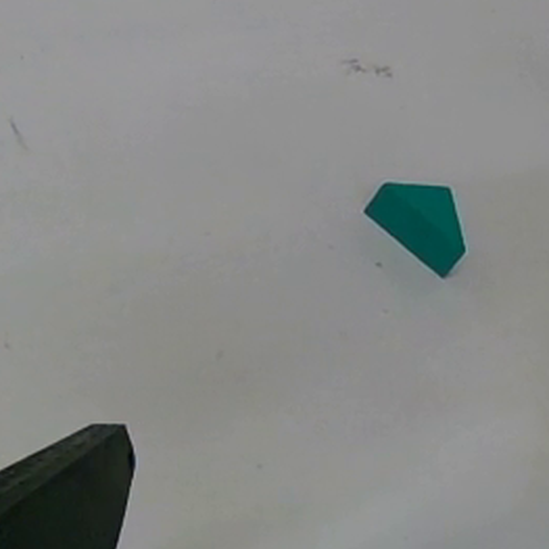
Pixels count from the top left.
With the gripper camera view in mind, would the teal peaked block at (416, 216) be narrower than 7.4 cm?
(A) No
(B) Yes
(B) Yes
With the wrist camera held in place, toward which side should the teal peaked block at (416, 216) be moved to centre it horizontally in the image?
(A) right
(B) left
(B) left
